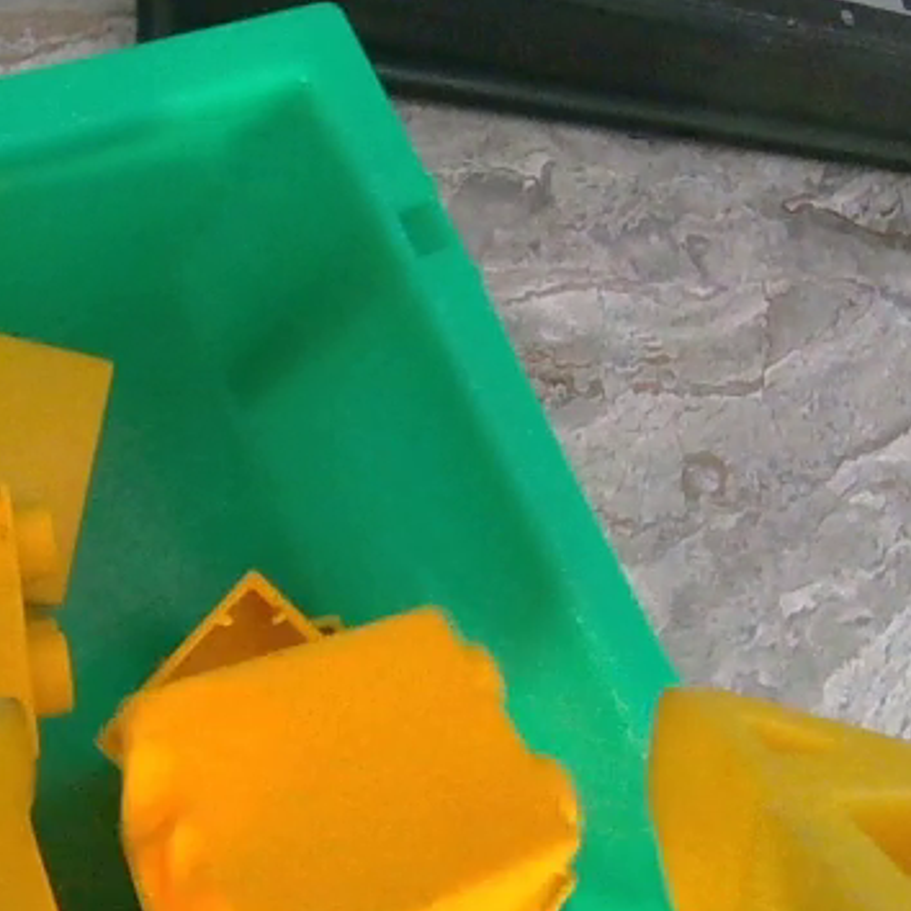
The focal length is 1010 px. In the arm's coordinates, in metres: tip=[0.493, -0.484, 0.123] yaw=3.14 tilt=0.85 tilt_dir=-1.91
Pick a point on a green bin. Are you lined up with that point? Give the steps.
Green bin: at (261, 165)
Where the gripper would land, going straight down: (304, 748)
Offset right in the picture ≈ 0.000 m
Offset up in the picture ≈ 0.078 m
Picture right, in the arm's axes = (cos(yaw), sin(yaw)) = (cos(3.14), sin(3.14)) = (-1.000, 0.002)
Picture up, in the arm's axes = (-sin(yaw), cos(yaw)) = (-0.002, -1.000)
Move = offset right × picture right + offset up × picture up = 0.000 × (-1.000, 0.002) + 0.078 × (-0.002, -1.000) = (0.000, -0.078) m
Goal = tip + move = (0.493, -0.484) + (0.000, -0.078) = (0.493, -0.562) m
Distance to move = √(0.000² + (-0.078)²) = 0.078 m
Lined up (within 0.02 m)? 0.078 ≥ 0.02, so no
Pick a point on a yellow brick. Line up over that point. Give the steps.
Yellow brick: at (348, 793)
Where the gripper would land, going straight down: (304, 748)
Offset right in the picture ≈ 0.004 m
Offset up in the picture ≈ -0.004 m
Picture right, in the arm's axes = (cos(yaw), sin(yaw)) = (cos(3.14), sin(3.14)) = (-1.000, 0.002)
Picture up, in the arm's axes = (-sin(yaw), cos(yaw)) = (-0.002, -1.000)
Move = offset right × picture right + offset up × picture up = 0.004 × (-1.000, 0.002) + (-0.004) × (-0.002, -1.000) = (-0.004, 0.004) m
Goal = tip + move = (0.493, -0.484) + (-0.004, 0.004) = (0.489, -0.480) m
Distance to move = √((-0.004)² + 0.004²) = 0.006 m
Already lined up (within 0.02 m)? 0.006 < 0.02, so yes
